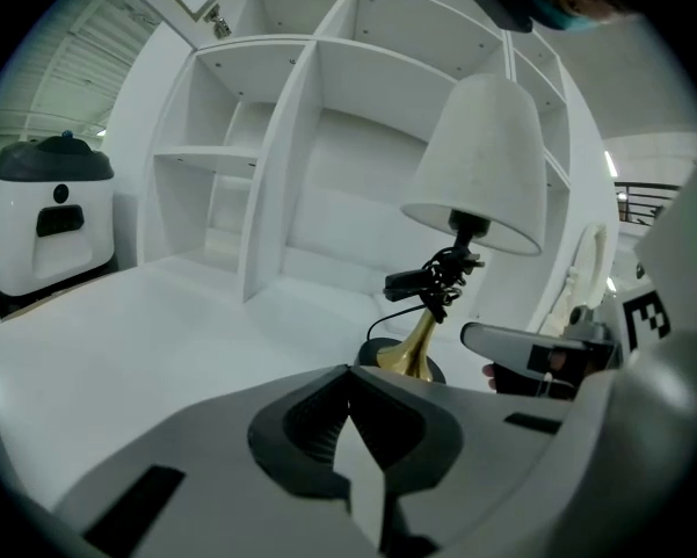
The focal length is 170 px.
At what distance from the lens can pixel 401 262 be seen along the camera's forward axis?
53.8 cm

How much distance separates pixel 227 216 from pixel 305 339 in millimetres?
483

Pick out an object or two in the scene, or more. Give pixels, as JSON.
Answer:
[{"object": "white shade", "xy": [483, 165]}]

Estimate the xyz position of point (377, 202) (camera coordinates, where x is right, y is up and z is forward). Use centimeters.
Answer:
(8.5, 22.6, 48.6)

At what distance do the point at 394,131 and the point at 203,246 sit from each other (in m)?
0.70

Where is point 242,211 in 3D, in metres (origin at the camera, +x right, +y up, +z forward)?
(-0.329, 0.210, 0.477)

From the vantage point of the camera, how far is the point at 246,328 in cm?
24.0

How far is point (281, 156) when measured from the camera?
26.6 centimetres

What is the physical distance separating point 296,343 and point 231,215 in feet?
1.57

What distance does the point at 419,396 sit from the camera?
63mm

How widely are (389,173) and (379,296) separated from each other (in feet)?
1.22

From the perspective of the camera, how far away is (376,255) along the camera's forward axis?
529 millimetres

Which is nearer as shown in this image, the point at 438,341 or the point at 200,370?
the point at 200,370

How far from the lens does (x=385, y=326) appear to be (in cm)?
37.5

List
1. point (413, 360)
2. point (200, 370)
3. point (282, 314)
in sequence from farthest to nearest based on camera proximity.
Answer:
point (282, 314) → point (413, 360) → point (200, 370)

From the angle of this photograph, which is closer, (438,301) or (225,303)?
(438,301)

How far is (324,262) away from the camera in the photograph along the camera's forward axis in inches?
20.25

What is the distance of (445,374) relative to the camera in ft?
0.89
